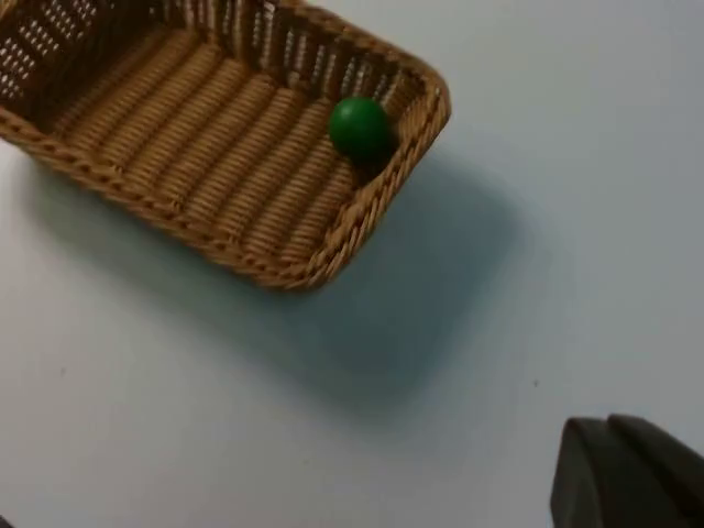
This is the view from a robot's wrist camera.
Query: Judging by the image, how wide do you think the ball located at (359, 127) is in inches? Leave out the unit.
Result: 1.7
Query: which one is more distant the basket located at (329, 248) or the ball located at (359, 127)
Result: ball
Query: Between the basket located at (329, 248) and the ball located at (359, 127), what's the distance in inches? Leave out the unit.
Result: 4.3
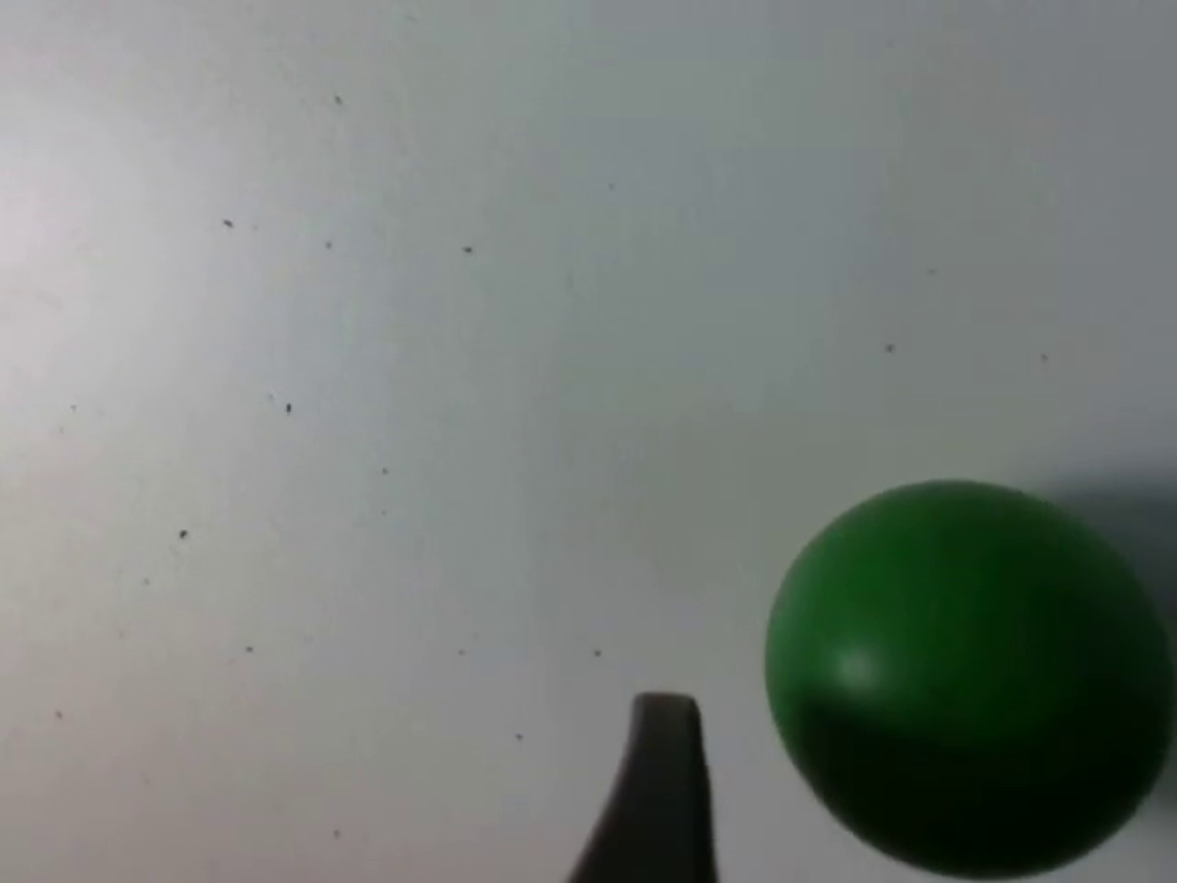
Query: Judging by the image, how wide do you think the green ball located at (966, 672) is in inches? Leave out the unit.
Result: 1.6
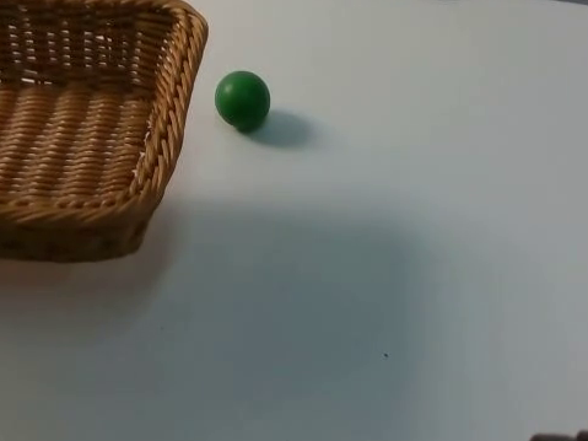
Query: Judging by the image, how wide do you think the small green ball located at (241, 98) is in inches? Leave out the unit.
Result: 1.7
